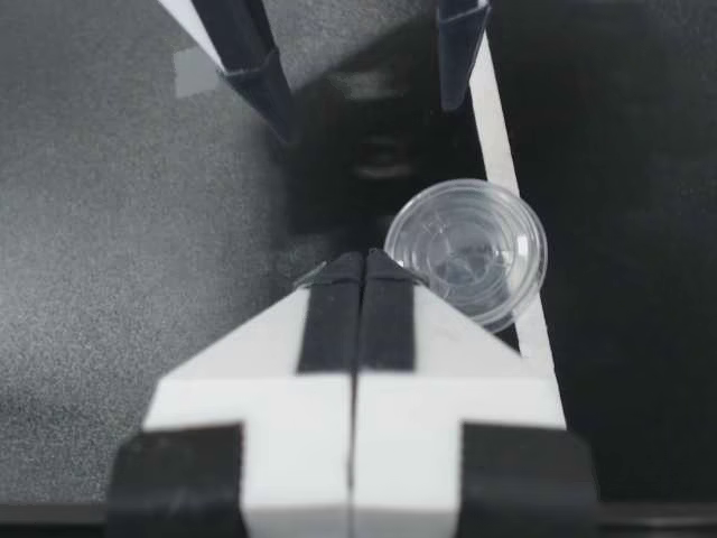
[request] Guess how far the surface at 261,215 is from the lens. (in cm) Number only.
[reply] 25.7
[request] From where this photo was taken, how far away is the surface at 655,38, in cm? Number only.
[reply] 24.1
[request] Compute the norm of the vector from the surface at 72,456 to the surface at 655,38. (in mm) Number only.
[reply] 246
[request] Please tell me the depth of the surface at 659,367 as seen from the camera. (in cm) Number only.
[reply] 20.9
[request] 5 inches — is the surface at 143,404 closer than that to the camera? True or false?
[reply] false
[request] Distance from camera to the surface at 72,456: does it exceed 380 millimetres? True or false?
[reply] false
